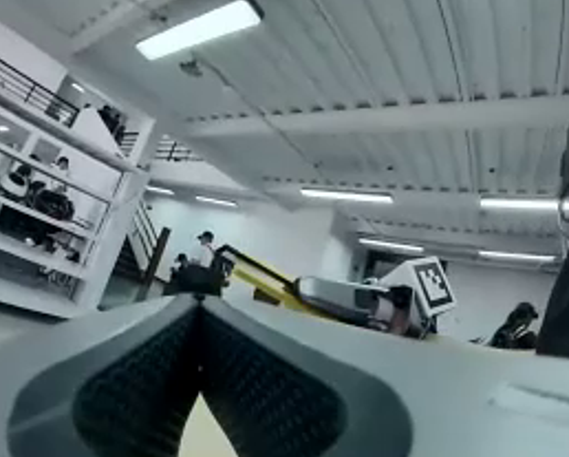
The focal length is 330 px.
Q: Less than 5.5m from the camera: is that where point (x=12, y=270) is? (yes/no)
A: Yes.
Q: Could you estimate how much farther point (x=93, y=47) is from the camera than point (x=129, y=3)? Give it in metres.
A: 0.87m.
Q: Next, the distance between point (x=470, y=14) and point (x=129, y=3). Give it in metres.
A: 2.43m.
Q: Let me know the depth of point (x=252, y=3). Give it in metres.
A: 1.54m.
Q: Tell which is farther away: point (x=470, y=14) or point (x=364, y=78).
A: Point (x=364, y=78).
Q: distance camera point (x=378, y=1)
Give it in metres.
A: 1.76m.
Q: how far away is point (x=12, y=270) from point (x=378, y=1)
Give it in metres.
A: 4.51m.
